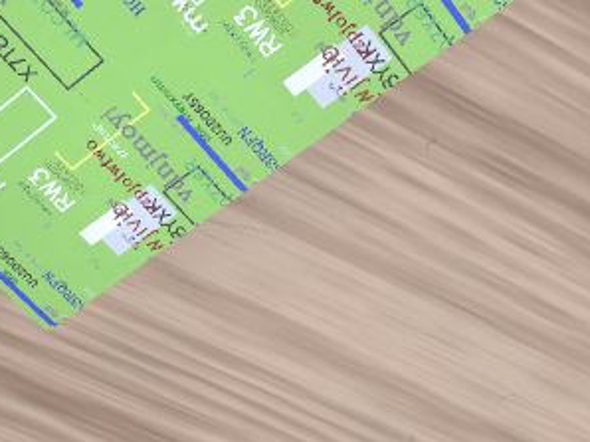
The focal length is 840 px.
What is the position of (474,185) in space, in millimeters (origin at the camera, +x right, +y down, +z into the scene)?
(41, -9, 199)

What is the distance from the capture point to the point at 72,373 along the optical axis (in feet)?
0.71

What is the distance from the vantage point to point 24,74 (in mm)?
157

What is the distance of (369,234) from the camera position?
203 millimetres

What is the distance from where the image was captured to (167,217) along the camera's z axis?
6.88 inches

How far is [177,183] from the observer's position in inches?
6.74

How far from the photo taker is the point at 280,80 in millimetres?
162

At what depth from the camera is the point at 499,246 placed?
20.8cm

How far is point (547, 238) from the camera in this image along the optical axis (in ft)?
0.68

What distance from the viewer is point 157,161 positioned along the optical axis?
16.8 cm
